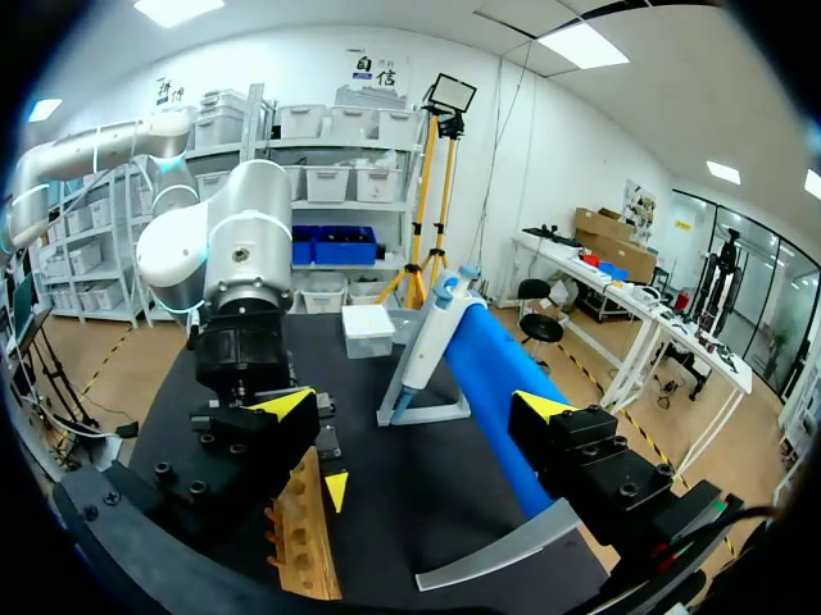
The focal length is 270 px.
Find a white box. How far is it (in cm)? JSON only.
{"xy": [366, 323], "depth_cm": 59.0}
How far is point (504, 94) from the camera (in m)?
1.978
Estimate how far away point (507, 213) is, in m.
2.570
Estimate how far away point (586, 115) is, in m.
2.238
